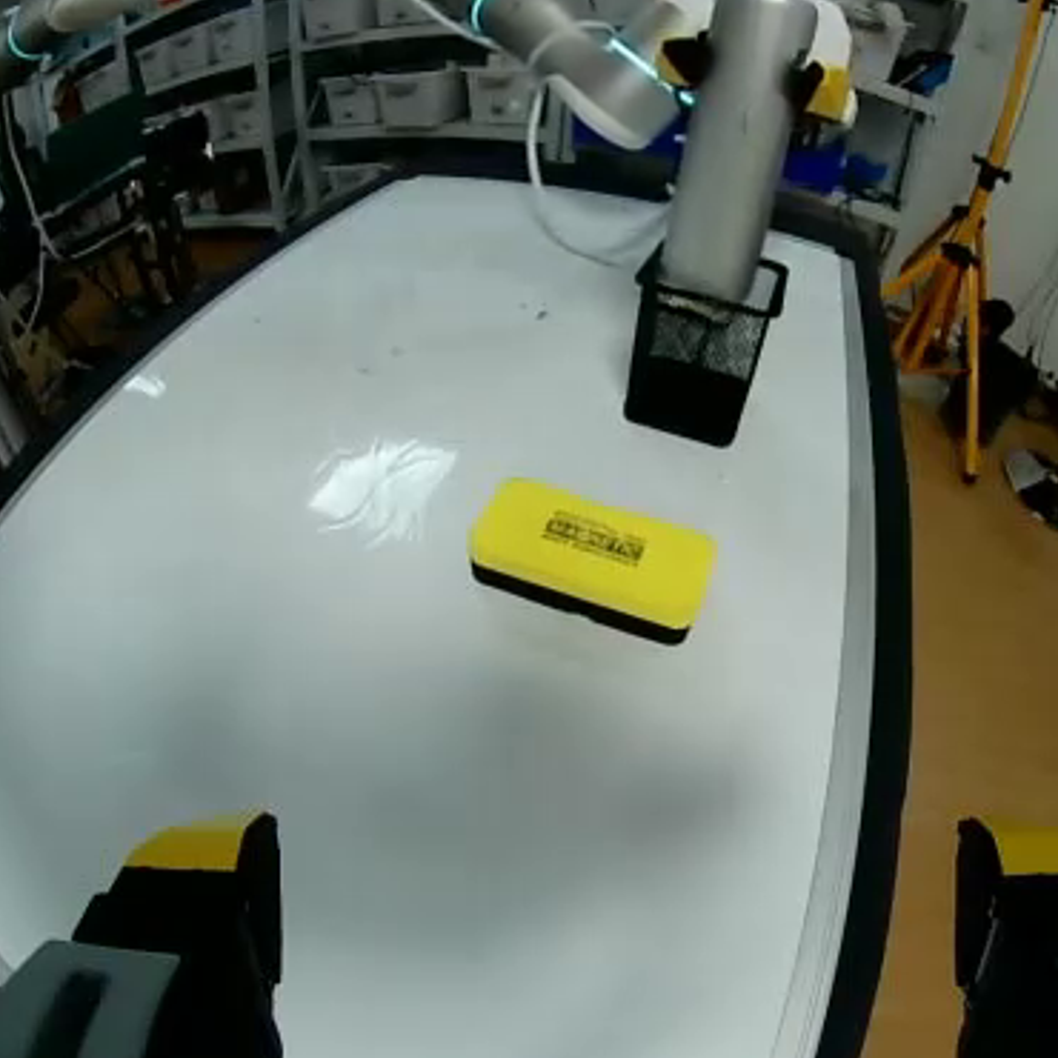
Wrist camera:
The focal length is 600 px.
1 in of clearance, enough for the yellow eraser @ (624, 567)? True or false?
false
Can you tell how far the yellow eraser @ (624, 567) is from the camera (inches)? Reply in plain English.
Relative to the camera, the yellow eraser @ (624, 567) sits at a depth of 10.7 in.
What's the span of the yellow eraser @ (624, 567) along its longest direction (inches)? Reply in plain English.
The longest measurement of the yellow eraser @ (624, 567) is around 4.3 in.
